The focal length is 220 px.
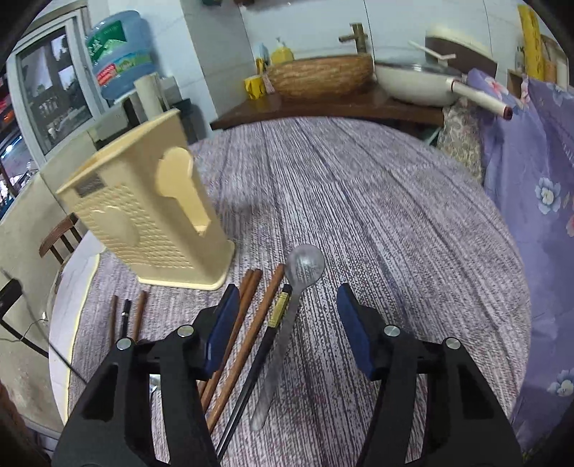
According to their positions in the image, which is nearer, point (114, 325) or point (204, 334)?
point (204, 334)

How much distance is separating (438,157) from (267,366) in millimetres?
368

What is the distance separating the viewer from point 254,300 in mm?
187

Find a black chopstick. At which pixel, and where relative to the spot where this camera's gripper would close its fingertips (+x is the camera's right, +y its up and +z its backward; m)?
[258, 356], offset (-0.023, -0.058, -0.019)

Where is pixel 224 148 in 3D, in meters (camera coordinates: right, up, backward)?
(-0.140, 0.184, -0.452)

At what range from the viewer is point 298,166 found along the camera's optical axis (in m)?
0.332

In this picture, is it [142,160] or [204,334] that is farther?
[142,160]

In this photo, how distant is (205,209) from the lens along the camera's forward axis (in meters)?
0.187

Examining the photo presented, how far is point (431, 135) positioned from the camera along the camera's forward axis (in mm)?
497

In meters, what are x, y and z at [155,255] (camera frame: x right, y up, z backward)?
(-0.119, -0.021, -0.174)

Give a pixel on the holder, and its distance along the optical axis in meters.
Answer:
(144,223), 0.139 meters

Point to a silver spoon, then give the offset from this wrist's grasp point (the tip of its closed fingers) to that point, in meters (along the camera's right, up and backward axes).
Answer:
(301, 273), offset (0.012, -0.001, -0.067)

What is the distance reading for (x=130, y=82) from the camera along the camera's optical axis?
20.96 inches

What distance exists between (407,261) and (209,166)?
379 mm

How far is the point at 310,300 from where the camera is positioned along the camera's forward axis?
0.176m

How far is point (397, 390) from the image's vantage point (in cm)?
4.1

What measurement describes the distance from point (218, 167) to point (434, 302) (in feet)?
1.282

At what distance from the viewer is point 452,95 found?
371 millimetres

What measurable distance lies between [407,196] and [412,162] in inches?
3.62
